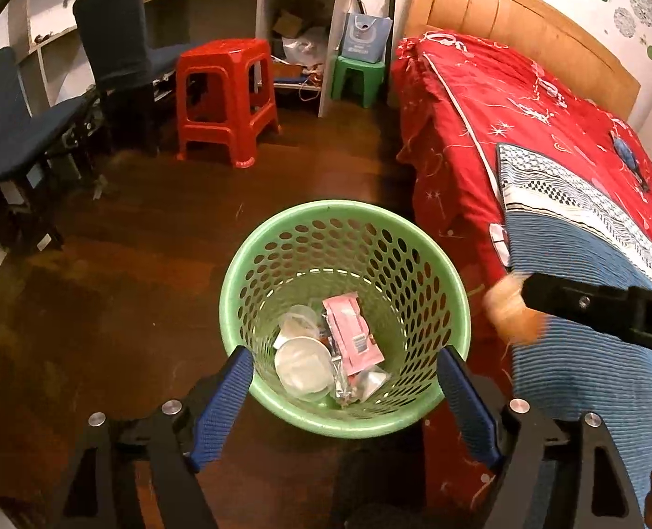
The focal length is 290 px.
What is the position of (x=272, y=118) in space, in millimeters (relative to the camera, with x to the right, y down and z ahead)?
(-236, -622, 1101)

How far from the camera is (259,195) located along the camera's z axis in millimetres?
950

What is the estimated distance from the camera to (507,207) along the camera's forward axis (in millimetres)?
302

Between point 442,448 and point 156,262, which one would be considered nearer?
point 442,448

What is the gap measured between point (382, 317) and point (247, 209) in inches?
24.50

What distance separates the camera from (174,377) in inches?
22.76

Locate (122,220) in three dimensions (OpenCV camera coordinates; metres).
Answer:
(-0.731, -0.163, 0.830)

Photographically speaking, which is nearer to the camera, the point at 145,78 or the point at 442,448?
the point at 442,448

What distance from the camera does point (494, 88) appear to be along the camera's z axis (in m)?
0.583

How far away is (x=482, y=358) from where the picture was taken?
0.842 ft

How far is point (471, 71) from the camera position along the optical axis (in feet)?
2.190

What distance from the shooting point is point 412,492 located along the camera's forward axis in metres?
0.452

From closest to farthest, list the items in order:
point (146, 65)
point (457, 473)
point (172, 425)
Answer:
point (172, 425), point (457, 473), point (146, 65)

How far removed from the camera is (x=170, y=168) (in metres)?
1.001

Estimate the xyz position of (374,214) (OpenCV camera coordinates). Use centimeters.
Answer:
(6.0, -6.3, 35.2)

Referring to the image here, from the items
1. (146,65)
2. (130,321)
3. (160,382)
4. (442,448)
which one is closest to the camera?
(442,448)

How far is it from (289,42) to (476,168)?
1.302 metres

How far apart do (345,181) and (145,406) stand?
0.967m

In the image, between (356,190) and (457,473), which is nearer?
(457,473)

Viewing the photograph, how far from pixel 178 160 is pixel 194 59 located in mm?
441

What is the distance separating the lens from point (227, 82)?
77.9 centimetres

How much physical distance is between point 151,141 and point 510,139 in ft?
4.300

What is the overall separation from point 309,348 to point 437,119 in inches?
20.09
